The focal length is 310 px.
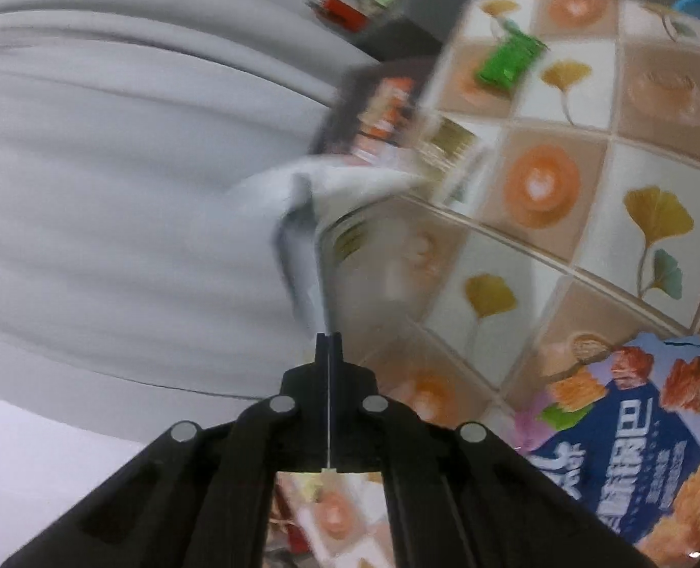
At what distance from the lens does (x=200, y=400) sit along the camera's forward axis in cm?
106.5

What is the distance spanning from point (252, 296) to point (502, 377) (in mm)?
976

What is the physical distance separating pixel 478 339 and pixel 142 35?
956 millimetres

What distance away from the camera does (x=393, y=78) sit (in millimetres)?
488

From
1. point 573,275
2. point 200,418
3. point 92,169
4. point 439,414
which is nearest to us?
point 573,275

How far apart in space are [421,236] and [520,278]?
0.388 feet

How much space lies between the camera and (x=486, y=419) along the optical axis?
7.76 inches

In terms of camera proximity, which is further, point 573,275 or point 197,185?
point 197,185

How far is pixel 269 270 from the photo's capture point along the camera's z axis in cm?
105.0

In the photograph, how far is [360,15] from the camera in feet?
2.316

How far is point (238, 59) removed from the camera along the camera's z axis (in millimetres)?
614

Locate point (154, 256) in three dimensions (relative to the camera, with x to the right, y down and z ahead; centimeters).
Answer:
(-62.6, -8.1, 86.3)

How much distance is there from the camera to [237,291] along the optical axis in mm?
1033

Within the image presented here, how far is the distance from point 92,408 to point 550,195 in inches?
59.34

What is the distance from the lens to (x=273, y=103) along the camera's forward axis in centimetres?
72.8

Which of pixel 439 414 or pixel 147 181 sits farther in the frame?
pixel 147 181

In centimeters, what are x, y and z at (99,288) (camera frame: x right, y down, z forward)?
(-85.0, 2.9, 81.9)

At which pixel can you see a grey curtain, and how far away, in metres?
(73,146), 0.586 metres
